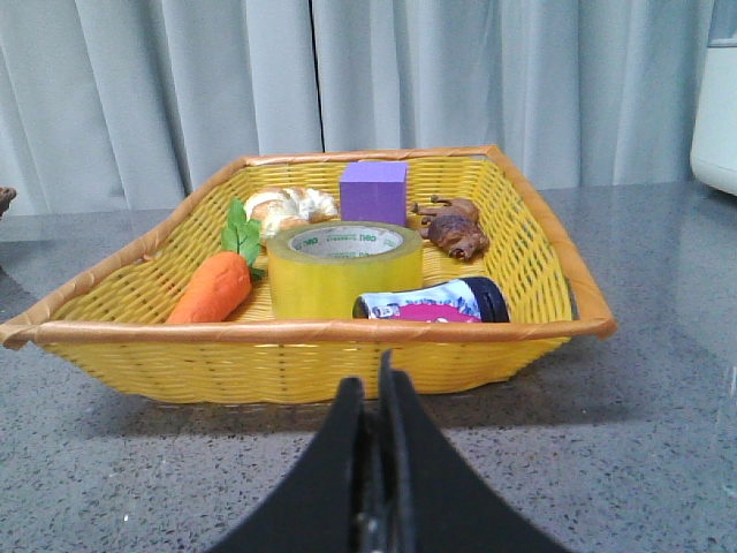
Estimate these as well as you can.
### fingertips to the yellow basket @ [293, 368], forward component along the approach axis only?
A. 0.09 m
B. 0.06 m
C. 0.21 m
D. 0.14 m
D. 0.14 m

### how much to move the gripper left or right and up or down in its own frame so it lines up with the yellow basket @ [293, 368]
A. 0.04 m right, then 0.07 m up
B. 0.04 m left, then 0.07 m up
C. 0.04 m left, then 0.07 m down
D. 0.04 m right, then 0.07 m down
C. 0.04 m left, then 0.07 m down

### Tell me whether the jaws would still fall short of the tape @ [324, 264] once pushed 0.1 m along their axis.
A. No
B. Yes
B. Yes

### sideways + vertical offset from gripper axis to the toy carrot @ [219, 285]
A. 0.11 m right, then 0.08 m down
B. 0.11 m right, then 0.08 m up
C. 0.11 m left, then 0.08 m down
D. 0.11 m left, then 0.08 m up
C. 0.11 m left, then 0.08 m down

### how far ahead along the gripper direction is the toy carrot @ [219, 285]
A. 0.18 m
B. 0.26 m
B. 0.26 m

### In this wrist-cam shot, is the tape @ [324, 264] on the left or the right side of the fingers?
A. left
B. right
A. left

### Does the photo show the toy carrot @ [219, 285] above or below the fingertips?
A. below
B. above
B. above

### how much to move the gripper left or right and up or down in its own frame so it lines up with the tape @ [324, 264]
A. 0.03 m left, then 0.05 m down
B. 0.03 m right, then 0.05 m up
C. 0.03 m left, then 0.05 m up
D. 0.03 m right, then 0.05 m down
A. 0.03 m left, then 0.05 m down

